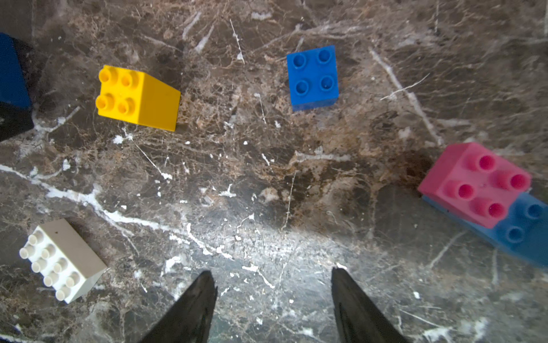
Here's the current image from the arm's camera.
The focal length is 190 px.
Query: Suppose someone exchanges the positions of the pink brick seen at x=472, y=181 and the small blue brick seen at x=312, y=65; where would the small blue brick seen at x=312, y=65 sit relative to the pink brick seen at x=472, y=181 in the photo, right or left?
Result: right
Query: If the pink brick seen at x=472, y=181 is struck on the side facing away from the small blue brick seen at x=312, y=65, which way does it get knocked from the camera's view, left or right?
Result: left
